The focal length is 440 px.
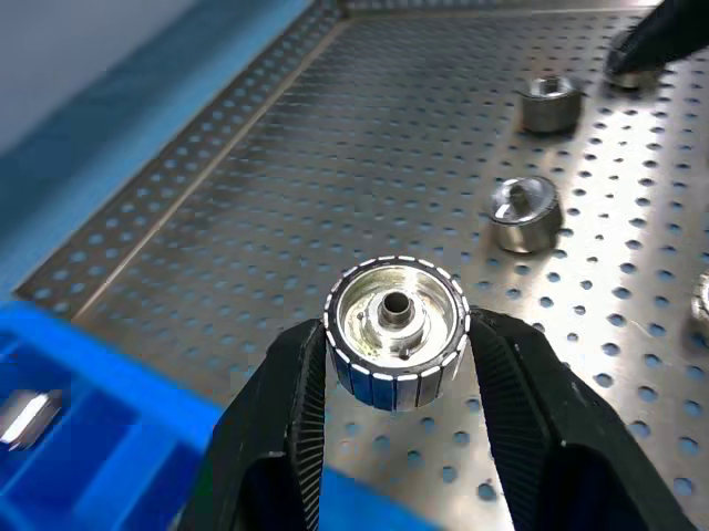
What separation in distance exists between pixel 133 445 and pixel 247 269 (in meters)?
0.126

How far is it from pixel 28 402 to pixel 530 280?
288 millimetres

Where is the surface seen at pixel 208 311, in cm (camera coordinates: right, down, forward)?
(-9.5, 2.7, 28.2)

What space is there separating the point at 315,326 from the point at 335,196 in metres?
0.231

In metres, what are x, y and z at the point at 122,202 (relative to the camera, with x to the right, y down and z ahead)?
(-0.187, -0.054, 0.346)

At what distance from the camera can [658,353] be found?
0.195m

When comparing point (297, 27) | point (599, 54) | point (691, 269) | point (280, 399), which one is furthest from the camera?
point (297, 27)

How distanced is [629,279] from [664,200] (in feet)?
0.198

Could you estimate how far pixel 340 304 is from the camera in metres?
0.111

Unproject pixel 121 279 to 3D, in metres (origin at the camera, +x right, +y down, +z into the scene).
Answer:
(-0.177, 0.007, 0.327)

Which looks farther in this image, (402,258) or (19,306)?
(19,306)

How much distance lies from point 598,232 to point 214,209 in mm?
273

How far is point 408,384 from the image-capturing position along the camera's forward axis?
9.9cm

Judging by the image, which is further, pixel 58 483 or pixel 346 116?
pixel 346 116

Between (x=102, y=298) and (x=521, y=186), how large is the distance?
29.8 cm

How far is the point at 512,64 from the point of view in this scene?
358mm

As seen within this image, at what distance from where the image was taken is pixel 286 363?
81mm

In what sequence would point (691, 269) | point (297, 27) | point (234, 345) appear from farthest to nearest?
point (297, 27) > point (234, 345) > point (691, 269)

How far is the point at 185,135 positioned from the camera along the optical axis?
0.378m

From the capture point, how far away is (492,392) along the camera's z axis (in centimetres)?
8.8

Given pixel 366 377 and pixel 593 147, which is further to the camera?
pixel 593 147

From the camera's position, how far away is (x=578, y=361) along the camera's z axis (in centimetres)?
20.2

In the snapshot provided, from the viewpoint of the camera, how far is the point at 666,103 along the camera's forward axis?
284 millimetres
